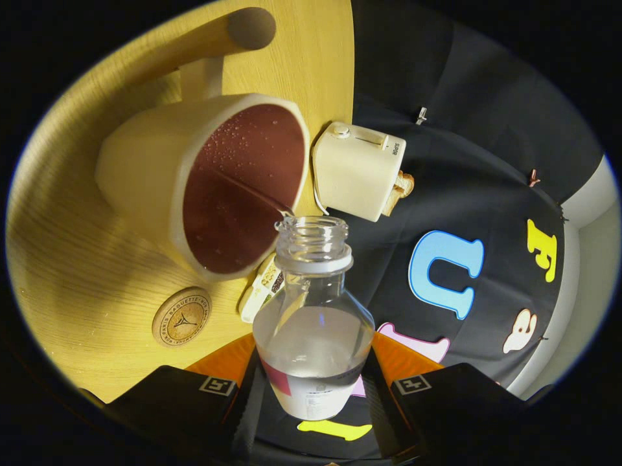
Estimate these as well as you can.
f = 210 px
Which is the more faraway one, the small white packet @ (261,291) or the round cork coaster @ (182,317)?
the small white packet
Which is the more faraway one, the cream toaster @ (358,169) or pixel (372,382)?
the cream toaster @ (358,169)
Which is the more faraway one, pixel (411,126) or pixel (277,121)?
pixel (411,126)
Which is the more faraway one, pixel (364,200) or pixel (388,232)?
pixel (388,232)
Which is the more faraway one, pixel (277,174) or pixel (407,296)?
pixel (407,296)
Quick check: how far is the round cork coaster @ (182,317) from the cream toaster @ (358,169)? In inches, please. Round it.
14 inches
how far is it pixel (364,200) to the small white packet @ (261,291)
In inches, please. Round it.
11 inches
